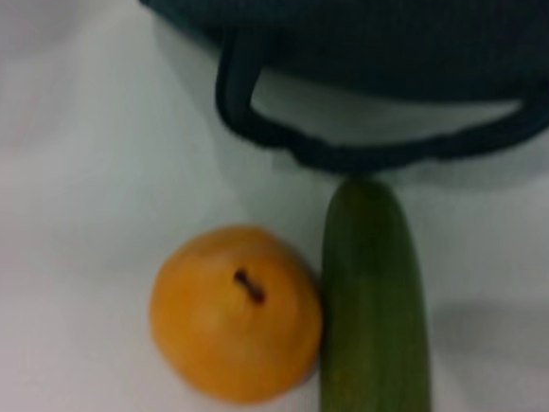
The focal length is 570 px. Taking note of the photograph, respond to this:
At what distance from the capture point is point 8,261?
11.91 inches

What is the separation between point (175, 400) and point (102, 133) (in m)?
0.145

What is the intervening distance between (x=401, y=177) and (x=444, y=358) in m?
0.094

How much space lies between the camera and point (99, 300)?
0.974 ft

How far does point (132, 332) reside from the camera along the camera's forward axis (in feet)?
0.961

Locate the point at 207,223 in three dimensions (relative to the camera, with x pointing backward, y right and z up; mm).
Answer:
(-303, -35, -9)

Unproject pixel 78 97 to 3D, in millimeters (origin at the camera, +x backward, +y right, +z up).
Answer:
(-321, -108, 60)

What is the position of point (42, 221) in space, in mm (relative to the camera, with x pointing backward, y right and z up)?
(-306, -121, -8)

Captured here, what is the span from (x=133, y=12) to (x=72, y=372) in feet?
0.651

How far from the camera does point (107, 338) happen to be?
0.293 metres

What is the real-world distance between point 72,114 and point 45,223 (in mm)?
61

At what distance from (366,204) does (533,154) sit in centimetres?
10.8

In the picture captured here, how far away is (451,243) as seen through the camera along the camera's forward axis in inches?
11.54

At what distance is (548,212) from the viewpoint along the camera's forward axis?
0.976ft

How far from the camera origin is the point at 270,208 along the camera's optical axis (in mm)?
305

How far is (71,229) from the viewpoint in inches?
12.01

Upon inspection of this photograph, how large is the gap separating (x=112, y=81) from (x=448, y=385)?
237 millimetres

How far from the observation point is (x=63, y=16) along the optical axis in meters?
0.331
